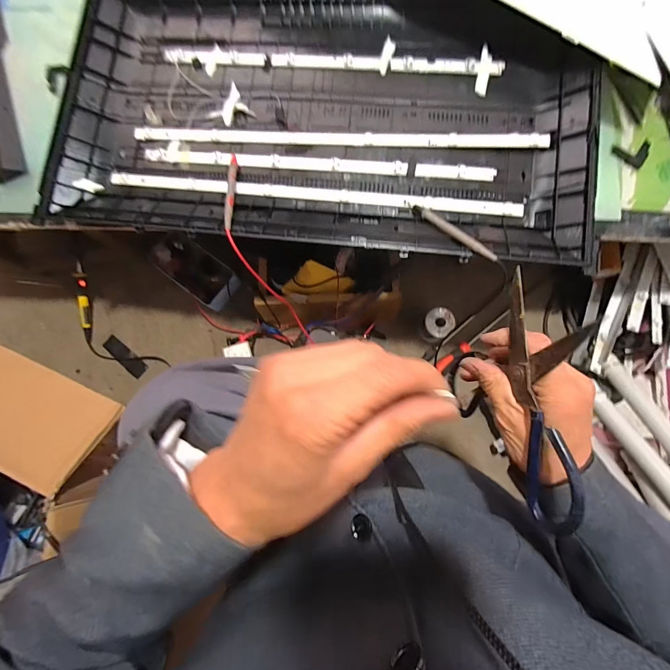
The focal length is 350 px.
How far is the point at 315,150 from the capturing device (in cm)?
49.2

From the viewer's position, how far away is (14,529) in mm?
462

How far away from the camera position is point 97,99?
51.5 centimetres

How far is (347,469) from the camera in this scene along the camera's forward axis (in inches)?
6.72

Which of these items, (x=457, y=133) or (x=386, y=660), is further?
(x=457, y=133)

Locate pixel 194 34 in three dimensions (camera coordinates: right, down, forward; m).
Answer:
(-0.214, -0.458, 0.530)

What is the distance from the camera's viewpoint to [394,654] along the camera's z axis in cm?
19.7

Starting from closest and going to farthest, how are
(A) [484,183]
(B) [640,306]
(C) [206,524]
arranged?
(C) [206,524] → (A) [484,183] → (B) [640,306]

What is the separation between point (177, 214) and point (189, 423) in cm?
33.8

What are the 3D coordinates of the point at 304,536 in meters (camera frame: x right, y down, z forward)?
(-0.031, 0.201, 0.348)

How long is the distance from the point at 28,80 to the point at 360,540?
789 millimetres

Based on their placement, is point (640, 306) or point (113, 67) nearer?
point (113, 67)

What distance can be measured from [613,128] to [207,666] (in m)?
0.740

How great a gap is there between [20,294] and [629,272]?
1.262 m

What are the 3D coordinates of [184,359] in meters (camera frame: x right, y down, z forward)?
(-0.327, 0.053, 0.756)

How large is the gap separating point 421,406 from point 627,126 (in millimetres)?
594

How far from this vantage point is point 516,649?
199 mm

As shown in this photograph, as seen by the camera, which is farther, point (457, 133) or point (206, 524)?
point (457, 133)

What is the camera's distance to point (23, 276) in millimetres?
770

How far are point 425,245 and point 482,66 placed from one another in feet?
0.910

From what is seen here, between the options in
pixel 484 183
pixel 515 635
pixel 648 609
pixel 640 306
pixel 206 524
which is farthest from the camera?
pixel 640 306

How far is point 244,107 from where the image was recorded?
0.505 m

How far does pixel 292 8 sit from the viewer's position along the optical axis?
1.686ft
